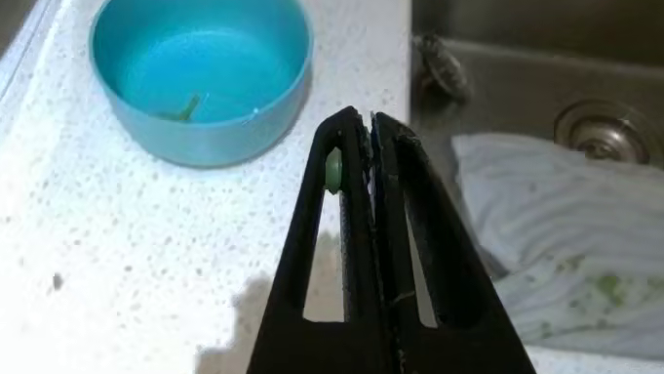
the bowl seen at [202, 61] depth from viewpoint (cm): 35
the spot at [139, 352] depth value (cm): 29
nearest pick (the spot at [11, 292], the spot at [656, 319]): spot at [11, 292]
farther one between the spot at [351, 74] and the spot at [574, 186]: spot at [574, 186]
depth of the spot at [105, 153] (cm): 33
